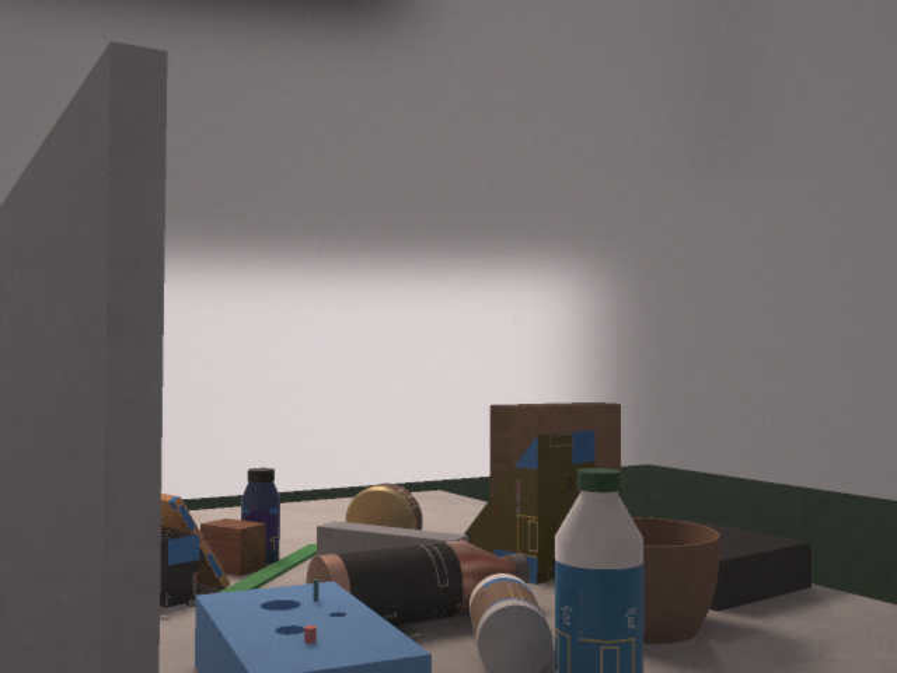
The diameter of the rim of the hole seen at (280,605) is 2.9 cm.
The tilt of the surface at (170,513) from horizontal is 58°.
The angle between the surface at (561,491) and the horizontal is 90°.
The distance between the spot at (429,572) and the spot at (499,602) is 12.1 cm.
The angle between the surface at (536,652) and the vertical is 0°.
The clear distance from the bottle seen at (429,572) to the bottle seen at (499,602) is 0.7 cm.
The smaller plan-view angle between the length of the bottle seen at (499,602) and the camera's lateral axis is 88°.
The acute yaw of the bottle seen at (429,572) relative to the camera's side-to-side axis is 29°.
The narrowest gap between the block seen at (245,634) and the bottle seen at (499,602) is 7.0 cm.
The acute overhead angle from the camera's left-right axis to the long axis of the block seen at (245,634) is 65°.
